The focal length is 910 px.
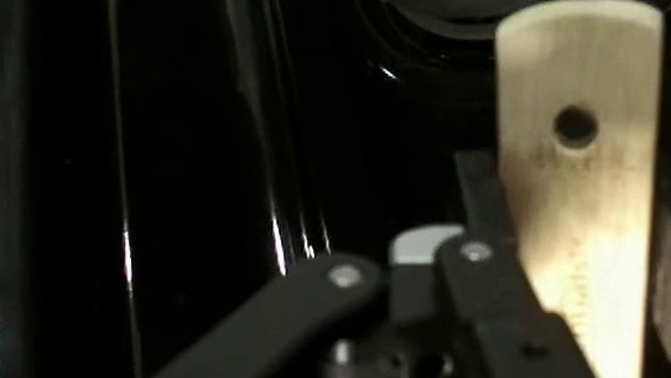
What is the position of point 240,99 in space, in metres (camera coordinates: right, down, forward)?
(-0.050, -0.048, 0.484)

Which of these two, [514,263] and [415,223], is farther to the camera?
[415,223]

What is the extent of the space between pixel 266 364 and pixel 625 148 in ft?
0.264

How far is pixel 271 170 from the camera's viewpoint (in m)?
0.460

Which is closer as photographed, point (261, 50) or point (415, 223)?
point (415, 223)

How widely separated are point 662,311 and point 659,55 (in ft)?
0.145

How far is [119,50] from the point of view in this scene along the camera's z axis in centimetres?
45.9

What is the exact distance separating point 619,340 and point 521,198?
31 mm

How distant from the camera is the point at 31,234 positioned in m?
0.339

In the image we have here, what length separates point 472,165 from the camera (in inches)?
6.38

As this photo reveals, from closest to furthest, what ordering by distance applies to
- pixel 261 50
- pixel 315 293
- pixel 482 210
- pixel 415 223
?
pixel 315 293, pixel 482 210, pixel 415 223, pixel 261 50

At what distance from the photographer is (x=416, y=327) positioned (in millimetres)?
121

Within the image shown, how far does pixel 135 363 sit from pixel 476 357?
0.297m

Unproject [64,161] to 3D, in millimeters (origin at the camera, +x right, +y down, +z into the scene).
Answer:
(-109, -12, 378)

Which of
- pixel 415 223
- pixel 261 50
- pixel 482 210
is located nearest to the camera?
pixel 482 210

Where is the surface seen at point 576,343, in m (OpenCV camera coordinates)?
(0.026, 0.017, 0.099)

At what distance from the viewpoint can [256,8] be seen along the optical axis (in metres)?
0.515

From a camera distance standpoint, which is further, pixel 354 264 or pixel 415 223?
pixel 415 223

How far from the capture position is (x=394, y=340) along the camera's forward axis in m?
0.119

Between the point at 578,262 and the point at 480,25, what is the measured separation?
0.838 ft

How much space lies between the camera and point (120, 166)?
420mm

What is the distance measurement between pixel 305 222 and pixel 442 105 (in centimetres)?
9.1

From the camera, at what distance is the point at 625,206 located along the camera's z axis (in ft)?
0.511
